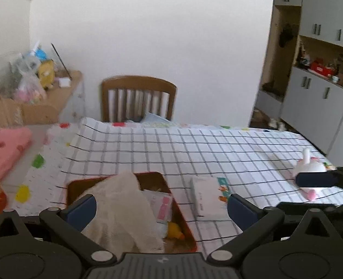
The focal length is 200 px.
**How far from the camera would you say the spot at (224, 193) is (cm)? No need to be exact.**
41 cm.

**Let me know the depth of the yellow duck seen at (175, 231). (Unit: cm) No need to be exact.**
30 cm.

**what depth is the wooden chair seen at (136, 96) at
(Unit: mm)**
The wooden chair seen at (136, 96) sits about 1251 mm away.

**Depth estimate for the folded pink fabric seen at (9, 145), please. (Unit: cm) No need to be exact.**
Roughly 45 cm.

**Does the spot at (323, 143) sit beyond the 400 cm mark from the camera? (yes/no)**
No.

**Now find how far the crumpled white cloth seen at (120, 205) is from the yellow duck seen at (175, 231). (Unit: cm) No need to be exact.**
It's about 11 cm.

